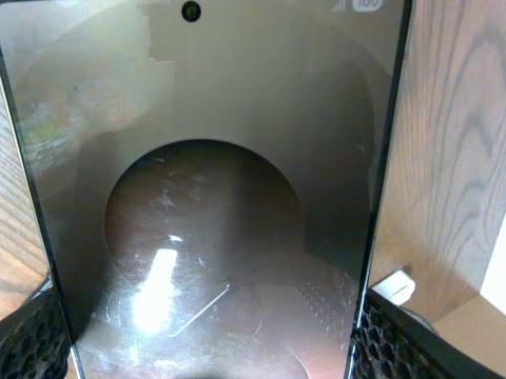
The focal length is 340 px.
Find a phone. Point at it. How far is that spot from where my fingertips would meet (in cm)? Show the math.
Where the fingertips would meet: pixel (200, 311), depth: about 9.5 cm
Phone: pixel (202, 106), depth: about 7.1 cm
Ahead = object depth - fingertip depth = 7.1 - 9.5 = -2.4 cm
Right of the fingertips: about 0.1 cm
Down from the fingertips: about -5.1 cm
Straight-line distance = sqrt(ahead^2 + right^2 + down^2) = sqrt((-2.4)^2 + 0.1^2 + (-5.1)^2) = 5.6 cm
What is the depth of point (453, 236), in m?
0.547
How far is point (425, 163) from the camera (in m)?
0.382
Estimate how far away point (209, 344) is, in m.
0.097
